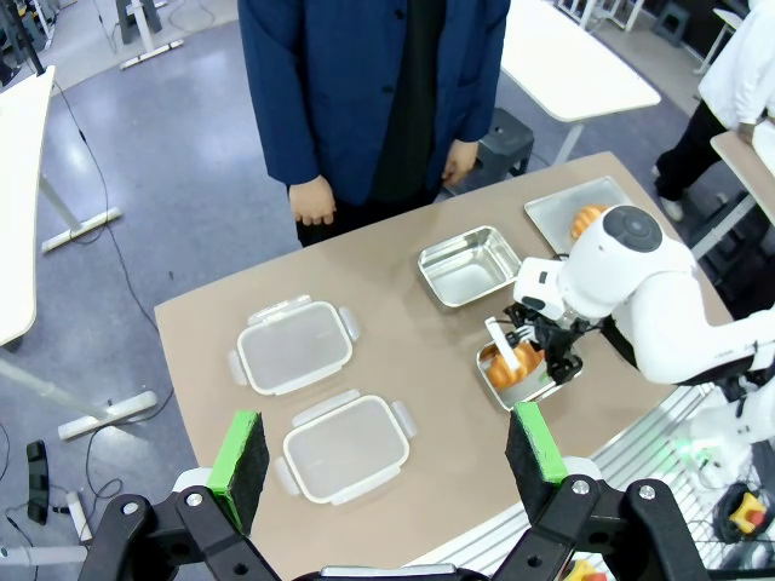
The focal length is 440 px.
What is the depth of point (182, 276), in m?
1.778
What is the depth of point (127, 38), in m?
2.691
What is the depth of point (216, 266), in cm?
181.4
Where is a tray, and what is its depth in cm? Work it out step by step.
Location: (466, 266)
Edge pixels: (428, 285), (509, 247)
Apparent size = sqrt((509 - 428)^2 + (285 - 247)^2) = 89 px
Physical size: about 17.6 cm
Distance = focal length * physical size / apparent size = 440 * 17.6 / 89 = 87.0 cm
